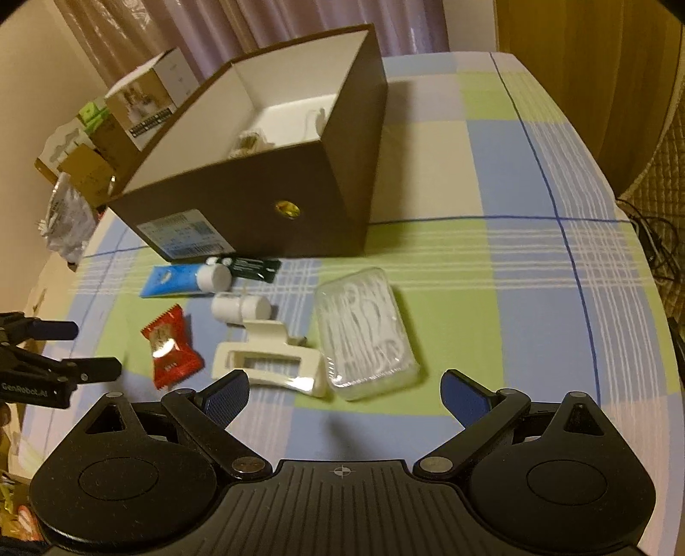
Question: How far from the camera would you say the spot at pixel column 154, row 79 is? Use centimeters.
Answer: 38.8 centimeters

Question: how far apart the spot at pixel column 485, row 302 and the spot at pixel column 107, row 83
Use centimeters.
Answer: 221.8 centimeters

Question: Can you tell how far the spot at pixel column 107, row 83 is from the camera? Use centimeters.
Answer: 120.5 centimeters

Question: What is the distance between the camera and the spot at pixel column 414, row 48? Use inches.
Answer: 42.8 inches

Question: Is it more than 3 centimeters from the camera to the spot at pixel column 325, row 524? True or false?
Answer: true

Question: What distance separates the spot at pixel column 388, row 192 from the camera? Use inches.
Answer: 12.1 inches

